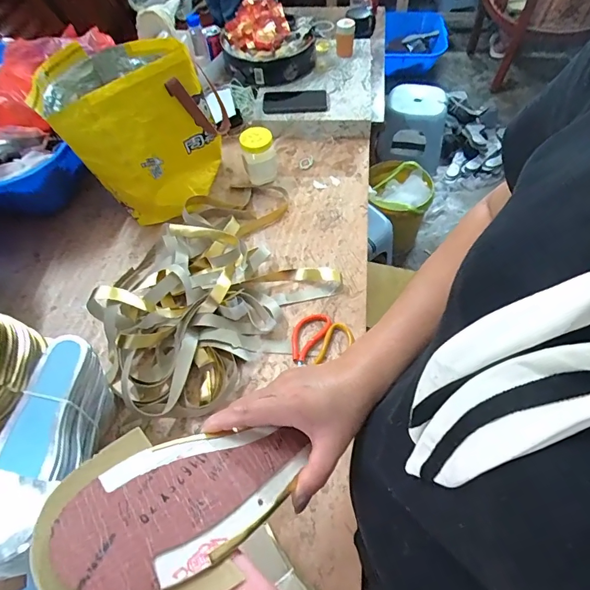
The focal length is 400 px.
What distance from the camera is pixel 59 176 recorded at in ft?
2.79

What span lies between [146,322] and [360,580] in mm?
508

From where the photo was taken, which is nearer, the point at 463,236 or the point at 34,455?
the point at 463,236

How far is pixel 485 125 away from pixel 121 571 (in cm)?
228.9

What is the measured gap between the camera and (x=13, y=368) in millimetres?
568

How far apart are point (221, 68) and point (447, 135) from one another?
1244 millimetres

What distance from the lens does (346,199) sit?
3.008 feet

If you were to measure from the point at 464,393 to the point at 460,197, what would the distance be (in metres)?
1.88

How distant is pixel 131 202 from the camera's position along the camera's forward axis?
0.87 m

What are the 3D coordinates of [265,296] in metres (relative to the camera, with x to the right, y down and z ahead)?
(-0.057, 0.003, 0.775)

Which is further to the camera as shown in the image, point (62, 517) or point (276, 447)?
point (276, 447)

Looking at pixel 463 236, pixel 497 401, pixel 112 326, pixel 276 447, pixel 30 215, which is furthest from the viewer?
pixel 30 215

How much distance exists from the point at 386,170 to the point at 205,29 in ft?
2.65

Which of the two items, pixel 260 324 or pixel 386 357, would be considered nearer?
pixel 386 357

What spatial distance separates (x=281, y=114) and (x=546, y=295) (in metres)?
0.98

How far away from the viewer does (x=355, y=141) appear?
1025 millimetres

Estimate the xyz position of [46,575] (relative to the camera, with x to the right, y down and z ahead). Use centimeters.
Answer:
(-13.9, 15.7, 22.7)

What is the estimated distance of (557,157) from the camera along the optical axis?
198mm

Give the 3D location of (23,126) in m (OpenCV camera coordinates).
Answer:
(-0.607, -0.376, 0.903)

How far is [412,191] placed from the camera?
1509 millimetres

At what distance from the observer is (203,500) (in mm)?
276

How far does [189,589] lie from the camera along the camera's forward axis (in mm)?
243

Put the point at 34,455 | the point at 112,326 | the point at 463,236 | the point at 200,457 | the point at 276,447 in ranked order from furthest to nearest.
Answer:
1. the point at 112,326
2. the point at 34,455
3. the point at 463,236
4. the point at 276,447
5. the point at 200,457
